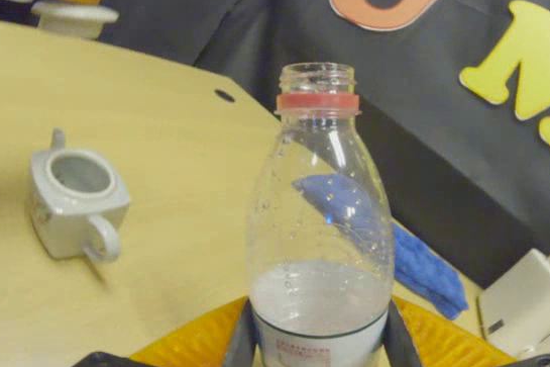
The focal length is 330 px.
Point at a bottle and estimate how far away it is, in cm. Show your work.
Location: (320, 233)
Edge pixels: (247, 247), (393, 247)
Size in the image = 393 - 247 = 146 px
Physical size ≈ 5.2 cm
Distance from the camera = focal length × physical size / size in the image = 330 × 5.2 / 146 = 11.8 cm
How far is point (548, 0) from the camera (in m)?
0.54
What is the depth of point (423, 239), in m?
0.70
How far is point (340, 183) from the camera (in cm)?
11.0
